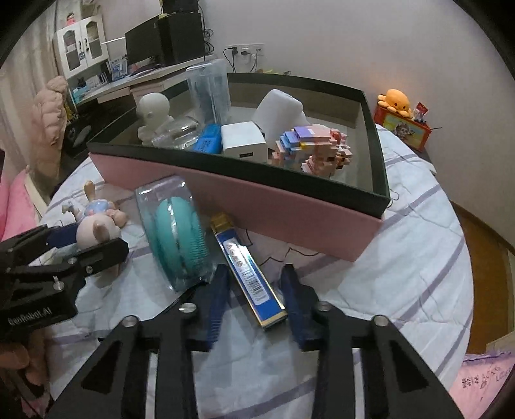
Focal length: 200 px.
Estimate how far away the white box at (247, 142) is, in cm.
17.2
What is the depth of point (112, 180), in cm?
17.6
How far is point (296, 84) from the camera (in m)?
0.234
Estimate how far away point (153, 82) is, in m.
0.779
